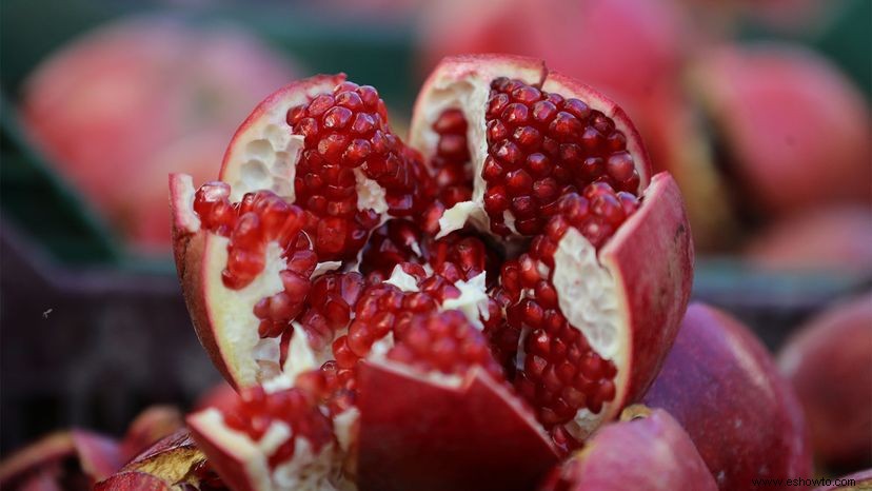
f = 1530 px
> Given point (34, 195) and the blurred pomegranate in background at pixel (145, 112), return the one closer to the camera.
point (34, 195)
> In this picture, how far from the camera is point (103, 416) in inches? Leave out the unit.
15.8
> Between point (301, 221) and point (655, 91), which is nearer the lens?
point (301, 221)
> I'm wondering how far point (34, 195) is from the blurred pomegranate in background at pixel (145, 112). Give it in inches. Leave out the unit.
7.1
> Straight-line distance, point (655, 91) to point (103, 416) in inches? Leave out the unit.
9.9
